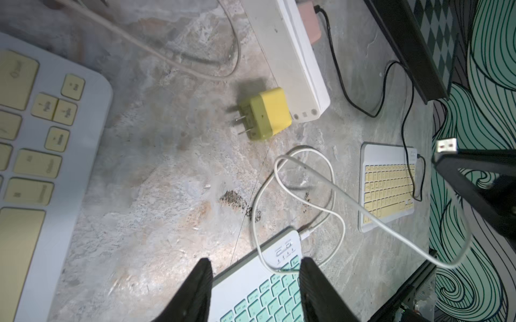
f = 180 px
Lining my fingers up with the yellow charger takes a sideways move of 9 millimetres right.
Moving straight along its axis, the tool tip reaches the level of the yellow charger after 116 millimetres.
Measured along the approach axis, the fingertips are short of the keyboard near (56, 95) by 64 millimetres.
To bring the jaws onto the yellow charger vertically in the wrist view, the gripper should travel 52 millimetres up.
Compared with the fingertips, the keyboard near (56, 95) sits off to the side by 132 millimetres left.
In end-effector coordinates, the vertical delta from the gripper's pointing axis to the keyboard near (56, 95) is 72 millimetres up.
